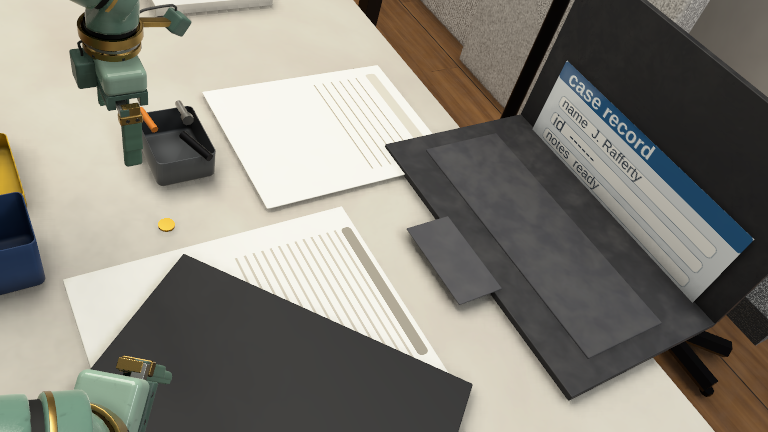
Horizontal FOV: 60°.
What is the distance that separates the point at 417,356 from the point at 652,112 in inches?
23.69

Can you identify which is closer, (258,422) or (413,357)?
(258,422)

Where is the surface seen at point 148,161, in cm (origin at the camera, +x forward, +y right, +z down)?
(113.8, -40.1, -9.3)

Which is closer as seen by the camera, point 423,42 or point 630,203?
point 630,203

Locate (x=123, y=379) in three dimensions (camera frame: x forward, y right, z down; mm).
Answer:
(486, -189, 119)

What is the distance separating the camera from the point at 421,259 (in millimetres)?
1145

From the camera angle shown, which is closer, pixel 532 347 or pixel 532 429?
pixel 532 429

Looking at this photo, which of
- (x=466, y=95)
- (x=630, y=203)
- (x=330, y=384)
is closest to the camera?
(x=330, y=384)

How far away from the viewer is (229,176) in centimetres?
117.5

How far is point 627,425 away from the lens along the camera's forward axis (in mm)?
1014

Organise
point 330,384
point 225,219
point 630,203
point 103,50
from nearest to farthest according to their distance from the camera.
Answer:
point 103,50 → point 330,384 → point 225,219 → point 630,203

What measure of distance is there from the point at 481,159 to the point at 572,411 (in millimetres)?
525

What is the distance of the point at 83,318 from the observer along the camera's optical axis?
931mm

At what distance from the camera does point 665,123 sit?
1.160 m

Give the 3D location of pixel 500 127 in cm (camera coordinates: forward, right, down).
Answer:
(141.9, 24.7, -18.8)

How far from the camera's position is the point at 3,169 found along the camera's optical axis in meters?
1.074

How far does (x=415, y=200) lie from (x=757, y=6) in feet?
7.790

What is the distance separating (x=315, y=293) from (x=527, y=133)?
635mm

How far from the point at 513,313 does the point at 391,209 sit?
28.7 cm

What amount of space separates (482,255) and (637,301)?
0.924ft

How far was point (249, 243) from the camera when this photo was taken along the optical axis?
42.62 inches

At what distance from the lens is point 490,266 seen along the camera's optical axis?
1.147 m

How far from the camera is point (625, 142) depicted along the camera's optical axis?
4.062ft
